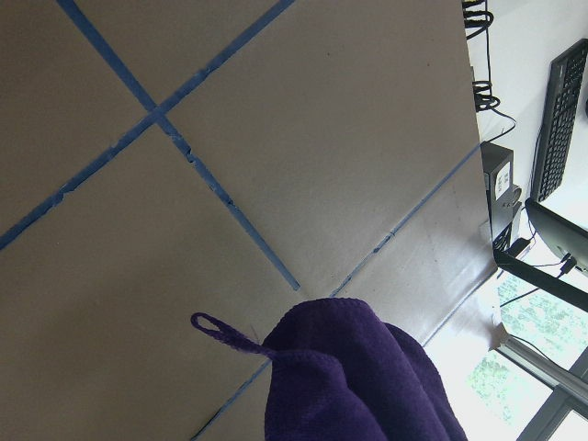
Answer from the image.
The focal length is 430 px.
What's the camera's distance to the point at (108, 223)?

~39.3 cm

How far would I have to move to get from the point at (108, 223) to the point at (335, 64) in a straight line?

~29.0 cm

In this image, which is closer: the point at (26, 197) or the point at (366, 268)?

the point at (26, 197)

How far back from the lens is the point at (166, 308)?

~47.6 cm

